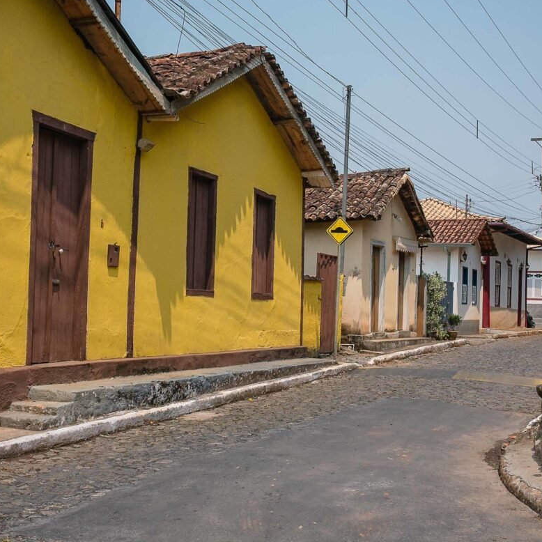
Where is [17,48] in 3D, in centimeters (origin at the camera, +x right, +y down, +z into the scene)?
(-263, -230, 816)

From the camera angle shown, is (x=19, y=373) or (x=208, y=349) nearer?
(x=19, y=373)

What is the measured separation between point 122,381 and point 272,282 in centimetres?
552

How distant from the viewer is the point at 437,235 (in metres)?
29.0

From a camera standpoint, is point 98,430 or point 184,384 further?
point 184,384

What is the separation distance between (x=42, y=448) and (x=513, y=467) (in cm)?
412

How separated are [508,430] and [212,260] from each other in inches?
206

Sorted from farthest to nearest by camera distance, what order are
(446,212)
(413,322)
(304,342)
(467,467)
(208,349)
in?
(446,212) > (413,322) > (304,342) > (208,349) > (467,467)

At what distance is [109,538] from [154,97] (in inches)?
253

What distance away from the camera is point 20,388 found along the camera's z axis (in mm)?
8003

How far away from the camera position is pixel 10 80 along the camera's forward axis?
8.08 metres

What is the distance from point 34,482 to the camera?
5.96 m

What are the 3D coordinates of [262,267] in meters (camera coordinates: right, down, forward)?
(-0.14, -0.07, 14.24)

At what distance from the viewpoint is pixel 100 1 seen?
28.7 feet

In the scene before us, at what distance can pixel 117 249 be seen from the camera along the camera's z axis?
32.1 ft

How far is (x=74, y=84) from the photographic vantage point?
29.7ft

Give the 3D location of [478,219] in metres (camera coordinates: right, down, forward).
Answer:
(7.63, -1.91, 29.04)

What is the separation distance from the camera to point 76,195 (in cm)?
922

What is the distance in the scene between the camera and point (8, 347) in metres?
8.00

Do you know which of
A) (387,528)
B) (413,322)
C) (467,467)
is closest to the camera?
(387,528)

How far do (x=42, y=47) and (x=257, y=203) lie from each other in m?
6.00

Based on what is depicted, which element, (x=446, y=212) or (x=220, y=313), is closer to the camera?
(x=220, y=313)

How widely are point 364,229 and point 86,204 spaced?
465 inches
